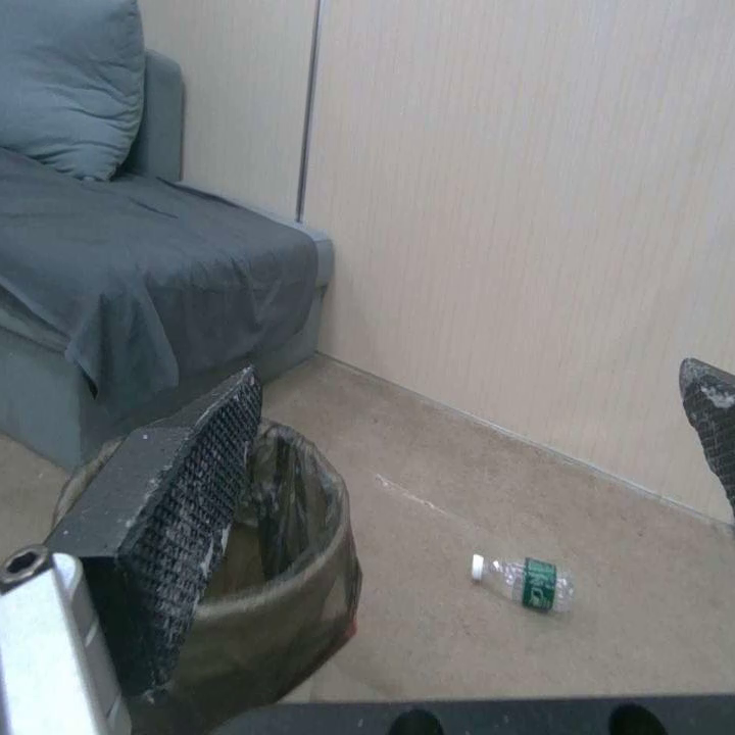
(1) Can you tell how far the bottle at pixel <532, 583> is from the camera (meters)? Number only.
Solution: 0.870
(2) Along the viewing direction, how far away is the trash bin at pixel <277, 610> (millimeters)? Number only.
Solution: 410
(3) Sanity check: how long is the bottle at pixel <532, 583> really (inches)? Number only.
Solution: 7.2
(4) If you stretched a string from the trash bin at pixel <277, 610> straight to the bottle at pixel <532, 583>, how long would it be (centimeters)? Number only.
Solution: 56.9
